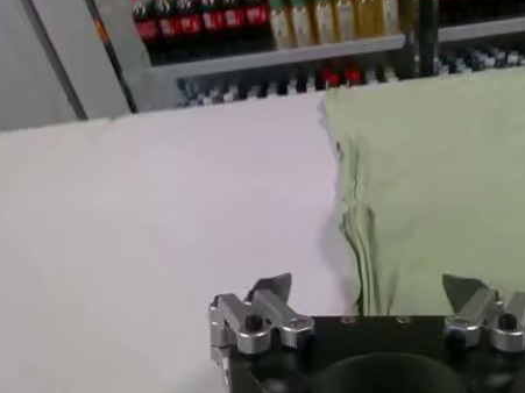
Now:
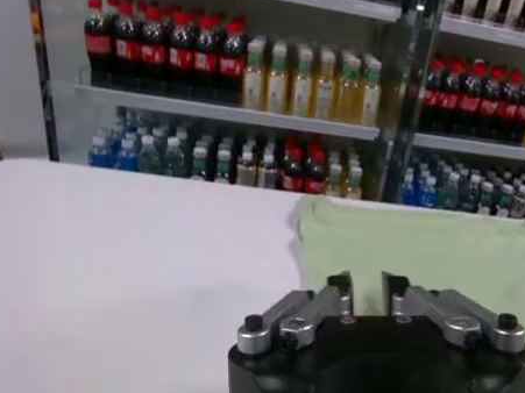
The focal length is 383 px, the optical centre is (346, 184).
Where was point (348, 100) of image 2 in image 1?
[369, 15]
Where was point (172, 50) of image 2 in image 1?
[205, 15]
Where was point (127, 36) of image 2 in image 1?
[166, 15]
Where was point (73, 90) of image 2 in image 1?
[140, 75]
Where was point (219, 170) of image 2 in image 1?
hidden
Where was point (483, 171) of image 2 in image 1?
[522, 50]
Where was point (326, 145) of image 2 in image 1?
[361, 66]
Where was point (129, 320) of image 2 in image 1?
[222, 178]
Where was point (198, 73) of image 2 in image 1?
[231, 30]
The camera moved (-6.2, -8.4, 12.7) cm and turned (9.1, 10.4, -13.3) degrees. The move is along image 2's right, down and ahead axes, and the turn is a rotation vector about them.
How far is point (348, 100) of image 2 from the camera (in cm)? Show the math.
Same point in image 1: (369, 15)
Lens distortion: small
Corrected for the turn = (369, 15) rotated by (-9.1, -10.4, 13.3) degrees = (330, 85)
Parallax in x = 330 - 348 = -18 px
Pixels from centre = 330 - 346 = -16 px
Depth = (focal length * move right - pixels from centre * move ahead) / parallax = (383 * (-6.2) - (-16) * 12.7) / (-18) = (-2374.6 - (-203.2)) / (-18) = -2171.4 / (-18) = 120.6 cm
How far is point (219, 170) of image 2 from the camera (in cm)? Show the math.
Same point in image 1: hidden, so can't triangulate
Estimated depth ≈ 121.5 cm
